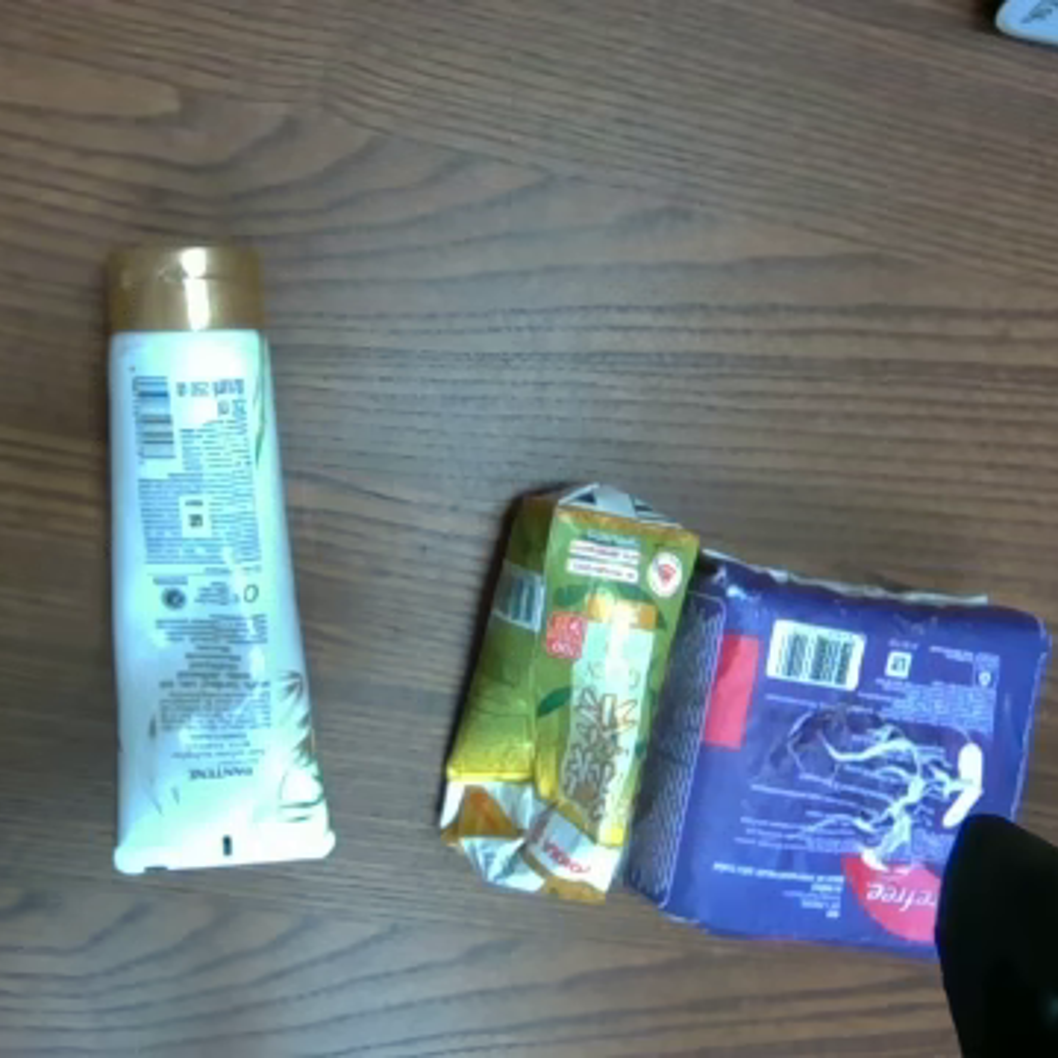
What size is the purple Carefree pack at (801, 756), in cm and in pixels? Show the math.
Physical size ≈ 13.1 cm
Edge pixels: (653, 731), (1018, 795)
Size in pixels = √((1018 - 653)² + (795 - 731)²) = 371 px
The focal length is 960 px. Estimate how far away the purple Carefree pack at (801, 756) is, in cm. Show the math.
Depth = focal length × physical size / size in pixels = 960 × 13.1 / 371 = 33.9 cm
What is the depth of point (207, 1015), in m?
0.353
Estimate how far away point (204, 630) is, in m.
0.310
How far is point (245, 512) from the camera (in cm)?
30.3
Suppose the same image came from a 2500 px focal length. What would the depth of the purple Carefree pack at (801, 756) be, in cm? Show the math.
Depth = focal length × physical size / size in pixels = 2500 × 13.1 / 371 = 88.3 cm
